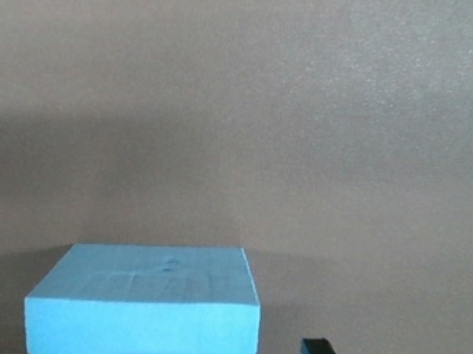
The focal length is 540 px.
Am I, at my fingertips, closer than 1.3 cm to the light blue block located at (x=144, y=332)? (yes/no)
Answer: No.
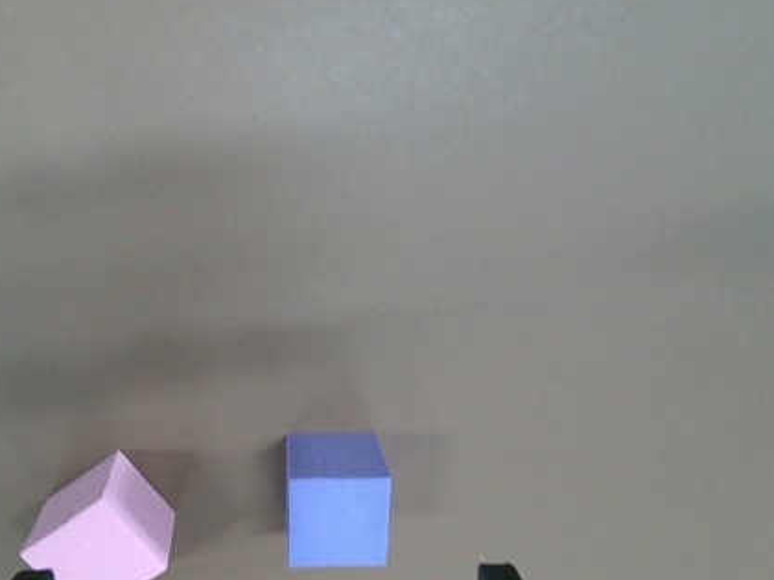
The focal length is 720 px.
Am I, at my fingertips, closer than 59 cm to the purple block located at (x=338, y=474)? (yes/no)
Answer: Yes.
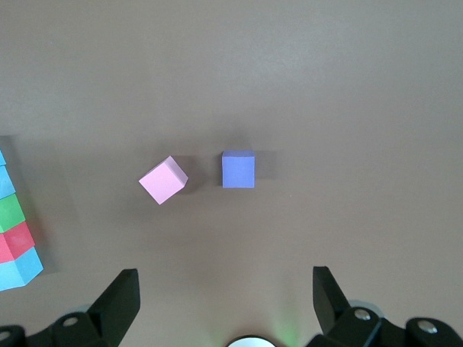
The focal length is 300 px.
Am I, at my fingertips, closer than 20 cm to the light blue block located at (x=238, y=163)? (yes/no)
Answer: No.
